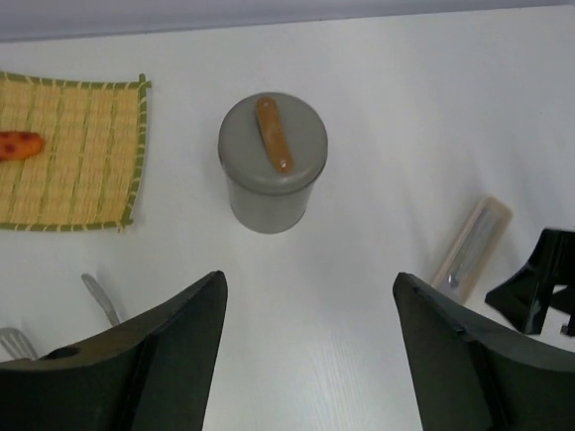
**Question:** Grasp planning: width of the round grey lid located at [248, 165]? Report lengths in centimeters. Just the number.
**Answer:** 10.4

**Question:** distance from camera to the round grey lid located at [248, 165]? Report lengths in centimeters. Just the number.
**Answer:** 36.0

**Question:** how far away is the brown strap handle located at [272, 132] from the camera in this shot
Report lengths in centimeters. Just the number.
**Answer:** 36.2

